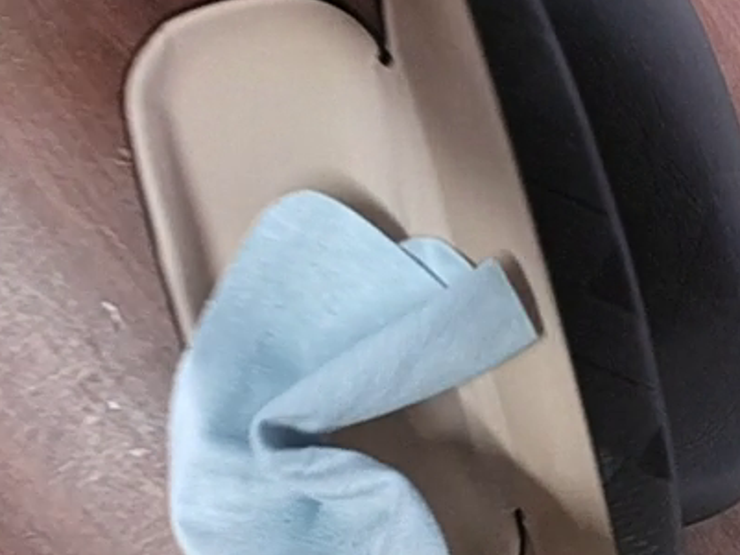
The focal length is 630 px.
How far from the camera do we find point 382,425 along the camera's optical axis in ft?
0.466

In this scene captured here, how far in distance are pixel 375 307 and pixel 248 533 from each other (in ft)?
0.176

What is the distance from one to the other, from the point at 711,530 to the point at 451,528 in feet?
0.306

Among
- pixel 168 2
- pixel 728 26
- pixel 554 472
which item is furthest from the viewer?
pixel 728 26

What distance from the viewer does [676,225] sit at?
0.412ft

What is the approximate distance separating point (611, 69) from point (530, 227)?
6.9 cm

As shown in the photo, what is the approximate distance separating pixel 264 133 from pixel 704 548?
0.178m

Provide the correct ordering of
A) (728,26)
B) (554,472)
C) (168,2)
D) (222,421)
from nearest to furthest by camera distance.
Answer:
(554,472)
(222,421)
(168,2)
(728,26)

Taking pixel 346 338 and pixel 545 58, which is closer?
pixel 545 58

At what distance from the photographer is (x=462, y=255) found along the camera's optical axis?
0.125 meters

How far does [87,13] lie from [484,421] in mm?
143

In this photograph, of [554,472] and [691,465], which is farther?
[691,465]

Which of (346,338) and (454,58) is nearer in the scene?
(454,58)

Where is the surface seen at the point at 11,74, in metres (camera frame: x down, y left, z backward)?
(-0.052, 0.095, -0.141)

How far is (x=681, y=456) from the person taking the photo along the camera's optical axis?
12.7 cm

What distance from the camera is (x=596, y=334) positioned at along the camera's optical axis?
7.8 centimetres

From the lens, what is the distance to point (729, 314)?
0.126m

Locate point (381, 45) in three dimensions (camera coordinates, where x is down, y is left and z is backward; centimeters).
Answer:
(-5.1, -0.2, -13.2)

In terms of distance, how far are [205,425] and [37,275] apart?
0.201 ft

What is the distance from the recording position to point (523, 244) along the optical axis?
0.085 m

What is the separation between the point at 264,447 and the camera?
12.0 cm

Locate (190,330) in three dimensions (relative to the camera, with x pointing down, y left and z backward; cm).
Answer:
(1.1, 3.7, -12.7)

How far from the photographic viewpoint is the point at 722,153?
0.414 ft
